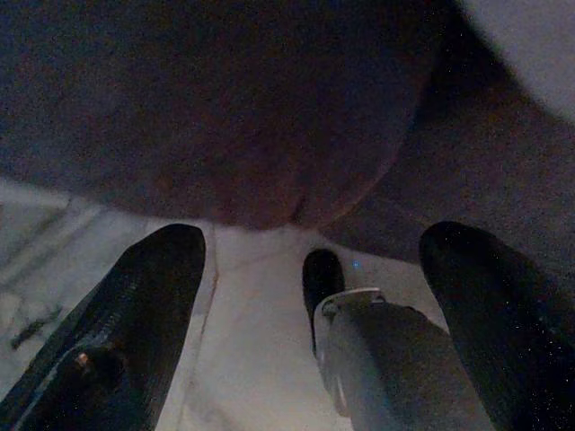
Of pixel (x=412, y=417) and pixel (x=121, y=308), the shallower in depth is pixel (x=121, y=308).
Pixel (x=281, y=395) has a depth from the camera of 0.623 m.
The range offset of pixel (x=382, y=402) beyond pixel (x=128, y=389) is 0.107 m.
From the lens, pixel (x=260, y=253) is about 0.635 m away.
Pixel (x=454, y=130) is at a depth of 0.182 m.
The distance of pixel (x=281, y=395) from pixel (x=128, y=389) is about 0.631 m.
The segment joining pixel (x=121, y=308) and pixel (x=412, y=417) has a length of 0.135 m.
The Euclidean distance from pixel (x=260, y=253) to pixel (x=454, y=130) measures 0.487 m.
